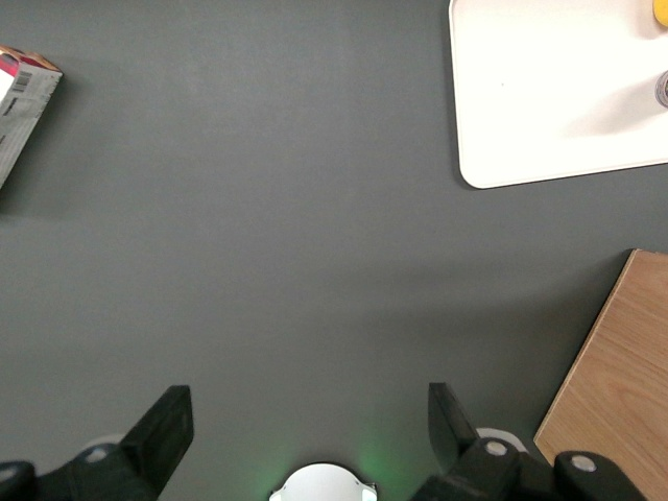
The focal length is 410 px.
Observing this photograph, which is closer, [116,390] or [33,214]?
[33,214]

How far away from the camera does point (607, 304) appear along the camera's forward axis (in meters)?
0.609

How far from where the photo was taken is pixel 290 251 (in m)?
0.597

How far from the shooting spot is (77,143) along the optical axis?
56.2cm

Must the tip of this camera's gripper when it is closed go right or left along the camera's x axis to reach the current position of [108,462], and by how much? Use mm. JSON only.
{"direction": "left", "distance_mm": 45}

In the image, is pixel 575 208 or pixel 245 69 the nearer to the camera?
pixel 245 69

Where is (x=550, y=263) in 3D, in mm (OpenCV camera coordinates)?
(320, 11, 603)

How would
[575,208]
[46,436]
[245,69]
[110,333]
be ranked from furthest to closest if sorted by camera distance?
[46,436]
[110,333]
[575,208]
[245,69]

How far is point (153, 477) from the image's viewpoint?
119mm

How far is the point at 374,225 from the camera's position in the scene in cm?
58.9

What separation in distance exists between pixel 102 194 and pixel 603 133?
0.711 metres

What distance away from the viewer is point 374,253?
1.963 ft

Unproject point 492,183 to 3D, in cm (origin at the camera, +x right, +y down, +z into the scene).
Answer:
(22.0, -10.3, 57.3)

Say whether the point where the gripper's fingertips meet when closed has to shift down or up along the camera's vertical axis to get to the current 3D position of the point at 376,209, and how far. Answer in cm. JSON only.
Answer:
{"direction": "up", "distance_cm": 12.0}

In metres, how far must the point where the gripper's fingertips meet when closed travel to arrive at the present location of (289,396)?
0.526

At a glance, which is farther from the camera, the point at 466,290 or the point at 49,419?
the point at 49,419

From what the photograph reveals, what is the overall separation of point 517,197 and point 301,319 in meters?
0.365

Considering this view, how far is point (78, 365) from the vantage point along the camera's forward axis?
0.642 m

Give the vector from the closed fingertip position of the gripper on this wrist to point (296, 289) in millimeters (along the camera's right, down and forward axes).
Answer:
(-48, -2, 447)

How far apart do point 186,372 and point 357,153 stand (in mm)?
432

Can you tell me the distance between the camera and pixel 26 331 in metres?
0.628

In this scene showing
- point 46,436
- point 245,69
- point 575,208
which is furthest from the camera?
point 46,436

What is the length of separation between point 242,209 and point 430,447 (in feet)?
1.635

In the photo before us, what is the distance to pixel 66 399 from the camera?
2.154 feet

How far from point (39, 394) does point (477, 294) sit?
0.718 meters

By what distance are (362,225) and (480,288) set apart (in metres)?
0.204

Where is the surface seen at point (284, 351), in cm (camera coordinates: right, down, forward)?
(-8.2, 14.9, 63.5)
